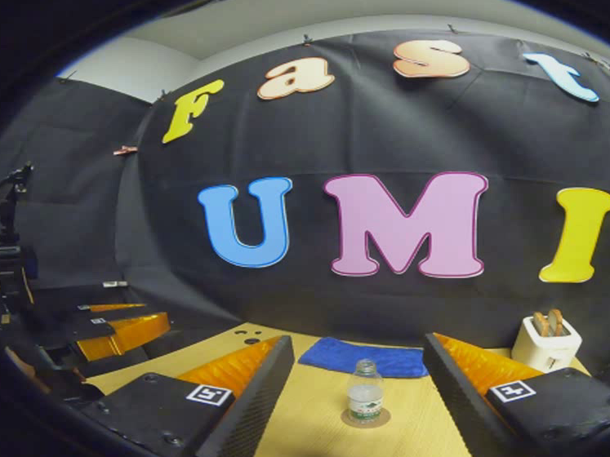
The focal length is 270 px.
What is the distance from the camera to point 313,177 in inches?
29.70

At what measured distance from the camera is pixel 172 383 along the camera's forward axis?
0.249 ft

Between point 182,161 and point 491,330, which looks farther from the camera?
point 182,161

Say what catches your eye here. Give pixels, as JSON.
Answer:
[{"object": "clear water bottle", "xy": [365, 392]}, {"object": "table", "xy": [321, 450]}, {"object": "white toaster", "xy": [545, 342]}, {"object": "folded blue towel", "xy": [353, 353]}]

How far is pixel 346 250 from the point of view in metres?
0.718

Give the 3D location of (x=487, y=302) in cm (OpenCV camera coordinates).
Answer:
(48.2, 21.0, 56.7)

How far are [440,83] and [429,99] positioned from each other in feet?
0.234

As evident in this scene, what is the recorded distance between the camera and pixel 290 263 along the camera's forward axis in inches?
31.42

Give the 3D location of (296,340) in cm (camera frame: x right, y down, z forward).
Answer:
(-3.6, 41.2, 81.2)

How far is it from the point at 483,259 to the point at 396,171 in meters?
0.341

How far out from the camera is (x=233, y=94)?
0.856 m

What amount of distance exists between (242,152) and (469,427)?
90.7 centimetres

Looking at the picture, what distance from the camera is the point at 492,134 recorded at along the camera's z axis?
53.5cm

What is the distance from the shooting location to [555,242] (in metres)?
0.472

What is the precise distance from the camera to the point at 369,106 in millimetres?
665

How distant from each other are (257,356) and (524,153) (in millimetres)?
758

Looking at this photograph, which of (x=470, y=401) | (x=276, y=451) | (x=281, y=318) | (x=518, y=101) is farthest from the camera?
(x=281, y=318)

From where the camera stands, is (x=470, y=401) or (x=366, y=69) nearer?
(x=470, y=401)
